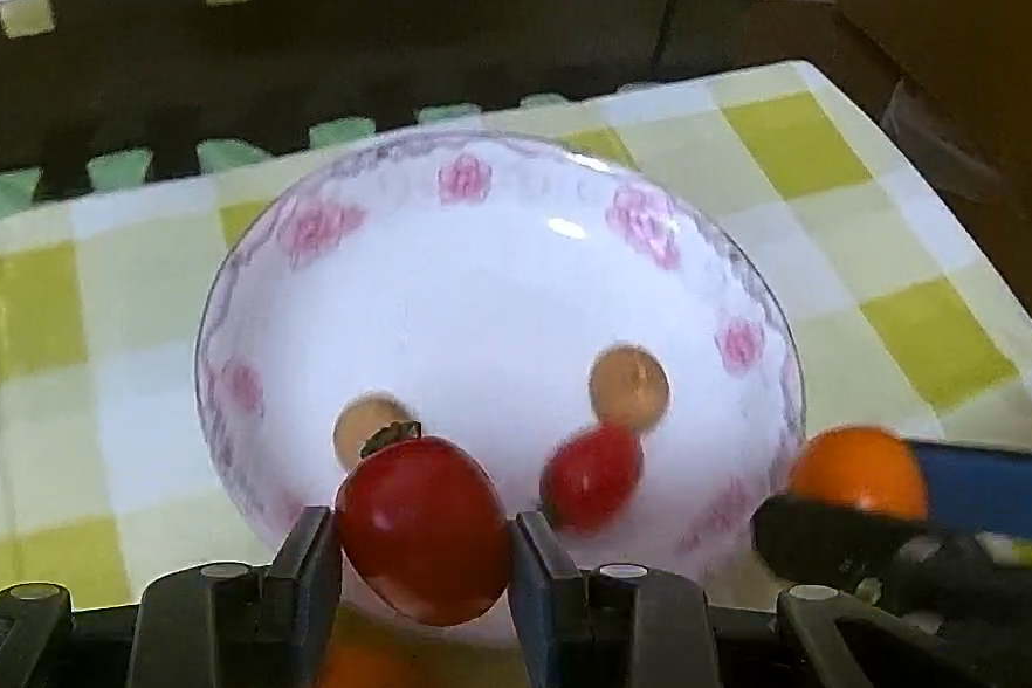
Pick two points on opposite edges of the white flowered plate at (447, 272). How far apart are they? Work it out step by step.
True size: about 18.5 cm
Edges: (200, 326), (798, 369)
Apparent size = sqrt((798 - 200)^2 + (369 - 326)^2) = 600 px
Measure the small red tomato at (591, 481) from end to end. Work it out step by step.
True size: about 3.0 cm
Edges: (591, 428), (591, 532)
Apparent size = 532 - 428 = 104 px
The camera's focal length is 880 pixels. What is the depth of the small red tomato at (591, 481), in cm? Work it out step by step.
Distance from the camera = focal length * true size / apparent size = 880 * 3.0 / 104 = 25.4 cm
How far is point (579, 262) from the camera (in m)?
0.308
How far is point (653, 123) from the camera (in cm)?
36.9
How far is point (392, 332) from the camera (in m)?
0.287
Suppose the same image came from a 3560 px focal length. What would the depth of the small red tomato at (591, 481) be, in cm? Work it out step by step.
Distance from the camera = focal length * true size / apparent size = 3560 * 3.0 / 104 = 102.7 cm
